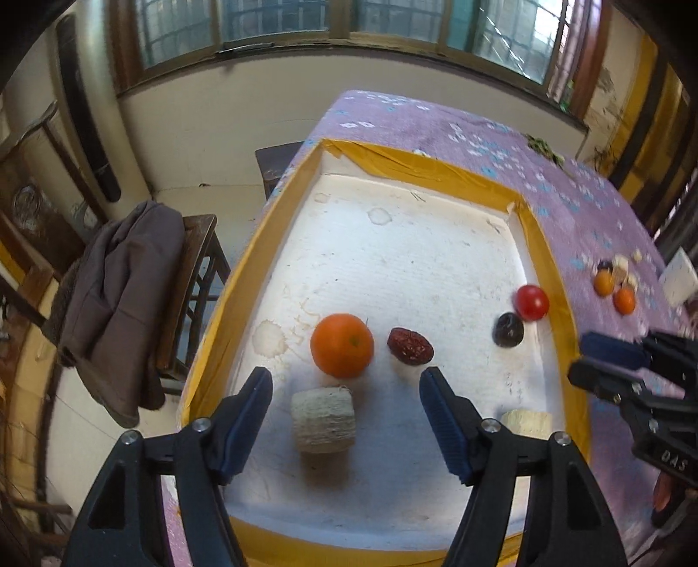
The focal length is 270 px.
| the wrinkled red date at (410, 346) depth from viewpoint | 153 millimetres |
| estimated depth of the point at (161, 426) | 718 millimetres |
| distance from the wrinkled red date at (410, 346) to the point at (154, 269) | 539 millimetres |
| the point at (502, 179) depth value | 319 millimetres |
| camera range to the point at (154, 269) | 457 millimetres |
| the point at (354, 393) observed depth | 149 millimetres |
